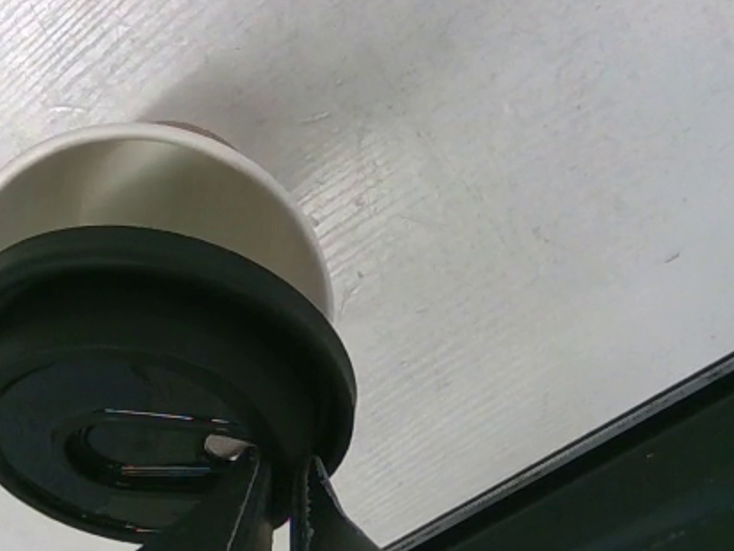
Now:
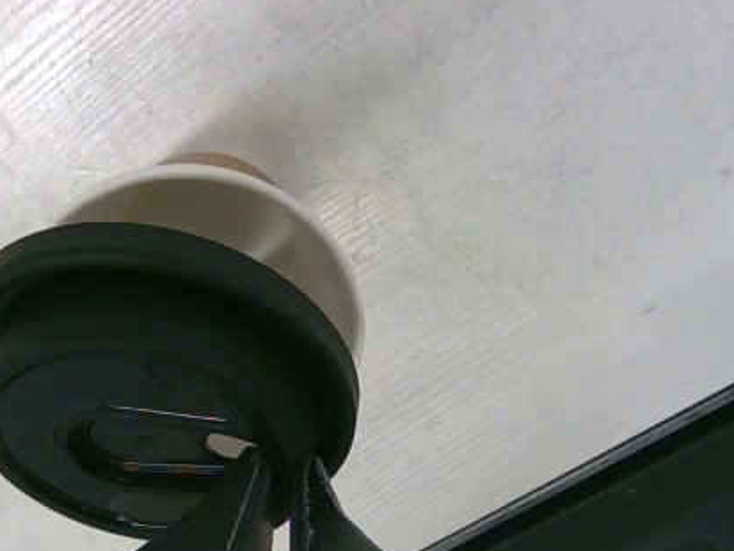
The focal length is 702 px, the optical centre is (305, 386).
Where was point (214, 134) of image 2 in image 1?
[203, 63]
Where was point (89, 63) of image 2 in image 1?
out of view
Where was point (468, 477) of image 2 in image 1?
[479, 442]
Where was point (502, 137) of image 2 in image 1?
[516, 66]
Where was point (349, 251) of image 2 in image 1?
[352, 196]
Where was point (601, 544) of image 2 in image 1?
[619, 513]
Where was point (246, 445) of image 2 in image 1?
moved
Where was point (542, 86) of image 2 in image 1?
[561, 7]
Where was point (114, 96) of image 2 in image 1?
[94, 22]
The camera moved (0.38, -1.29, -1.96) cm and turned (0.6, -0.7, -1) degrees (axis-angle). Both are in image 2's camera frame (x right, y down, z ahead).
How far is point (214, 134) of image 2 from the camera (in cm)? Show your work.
Match in image 1: (203, 63)
Lens distortion: small
Without the rotation = (203, 63) rotated by (-0.6, 0.7, 1) degrees = (218, 71)
Disparity in y = 71 - 134 = -63 px
Pixels from centre = 71 - 386 = -315 px
Depth = (focal length × move down - pixels from centre × move ahead) / disparity = (702 × (-1.29) - (-315) × (-1.96)) / (-63) = (-905.58 - 617.4) / (-63) = -1522.98 / (-63) = 24.2 cm
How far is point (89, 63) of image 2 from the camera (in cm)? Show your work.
Match in image 1: out of view, so can't triangulate
Depth ≈ 22.8 cm
